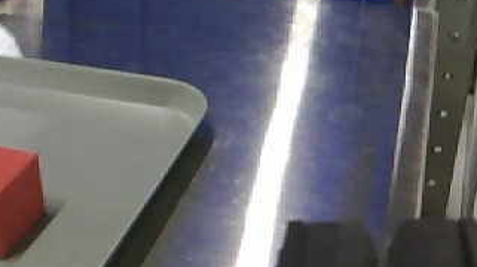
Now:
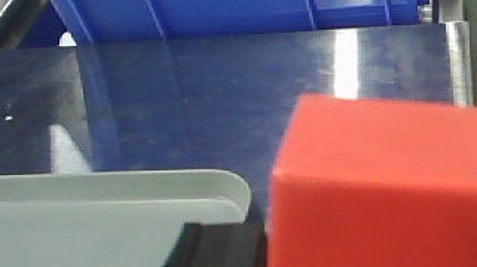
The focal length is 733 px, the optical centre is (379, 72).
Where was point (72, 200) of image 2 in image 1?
[21, 87]
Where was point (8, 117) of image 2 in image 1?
out of view
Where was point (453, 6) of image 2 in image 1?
out of view
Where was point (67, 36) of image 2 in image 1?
out of view
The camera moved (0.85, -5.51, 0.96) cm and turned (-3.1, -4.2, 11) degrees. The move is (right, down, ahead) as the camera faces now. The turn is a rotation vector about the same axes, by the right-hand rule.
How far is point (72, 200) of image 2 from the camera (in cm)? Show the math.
Match in image 1: (21, 87)
Lens distortion: small
With the camera's turn undone = (21, 87) rotated by (3.1, 4.2, -11) degrees = (91, 108)
Parallax in y = 108 - 200 = -92 px
Pixels from centre = 108 - 72 = 36 px
Depth = (focal length * move down - pixels from centre * move ahead) / parallax = (733 * (-5.51) - 36 * 0.96) / (-92) = (-4038.83 - 34.56) / (-92) = -4073.39 / (-92) = 44.3 cm
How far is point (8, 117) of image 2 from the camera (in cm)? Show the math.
Match in image 1: out of view, so can't triangulate
Depth by eye: about 55.0 cm
